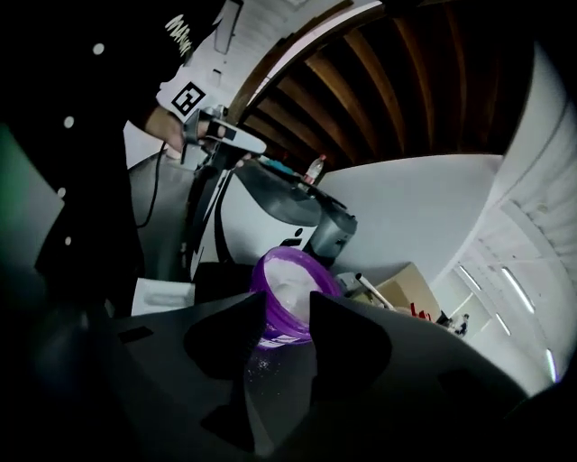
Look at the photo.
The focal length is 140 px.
How far does the camera sit from point x=235, y=192?
A) 73 inches
B) 21 inches
C) 39 inches

B

How far does the camera sit from point x=343, y=140?
A) 47 inches
B) 27 inches
C) 9 inches
D) 15 inches

A

How far does the camera sit from point x=305, y=126?
A) 11 inches
B) 47 inches
C) 5 inches
D) 23 inches

B

How far does the camera sit from point x=365, y=183?
A) 54 inches
B) 28 inches
C) 105 inches
D) 14 inches

A

How far does the camera sit from point x=363, y=254?
A) 52 inches
B) 110 inches
C) 24 inches

A

How far does the camera sit from point x=163, y=264?
A) 35 inches
B) 19 inches

A

Estimate the camera's range to point x=403, y=224.
A) 6 inches
B) 22 inches
C) 11 inches
D) 42 inches

D

how far is it point x=363, y=254 to point x=305, y=126
A) 57 inches
B) 85 inches
C) 38 inches

A

